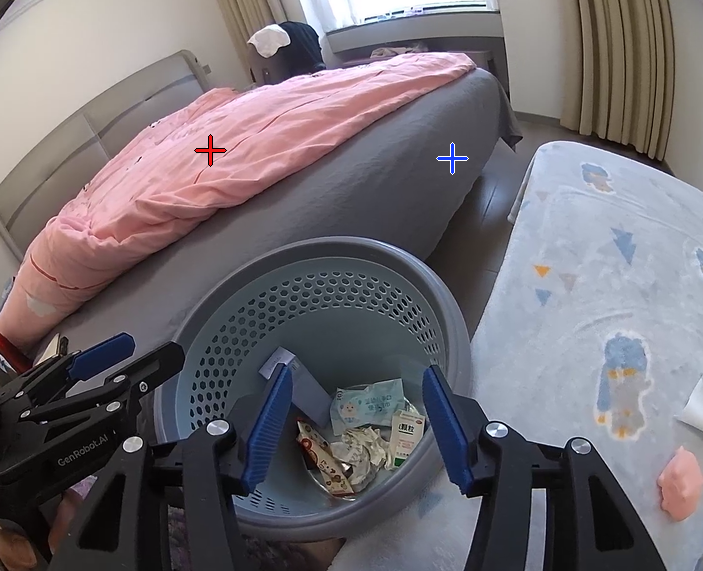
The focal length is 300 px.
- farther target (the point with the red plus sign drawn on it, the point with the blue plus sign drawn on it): the point with the blue plus sign drawn on it
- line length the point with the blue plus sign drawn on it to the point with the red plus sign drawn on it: 49.5 cm
